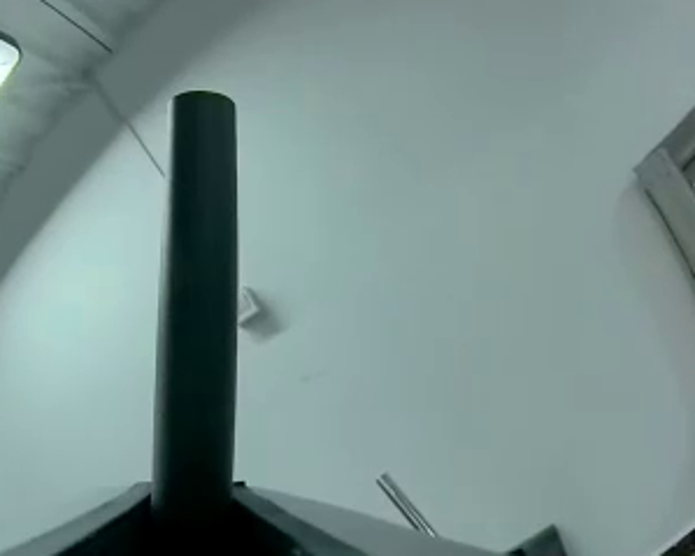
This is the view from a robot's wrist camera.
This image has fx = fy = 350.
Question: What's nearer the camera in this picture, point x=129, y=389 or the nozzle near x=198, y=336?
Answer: the nozzle near x=198, y=336

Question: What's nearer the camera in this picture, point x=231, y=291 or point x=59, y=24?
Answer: point x=231, y=291

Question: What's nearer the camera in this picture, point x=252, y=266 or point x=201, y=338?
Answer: point x=201, y=338

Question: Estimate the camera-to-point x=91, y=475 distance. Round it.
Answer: 98 cm

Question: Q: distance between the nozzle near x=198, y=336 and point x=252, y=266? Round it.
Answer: 94 cm

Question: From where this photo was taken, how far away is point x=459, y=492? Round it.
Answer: 89 cm

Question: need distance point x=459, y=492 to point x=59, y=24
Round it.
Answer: 205 cm

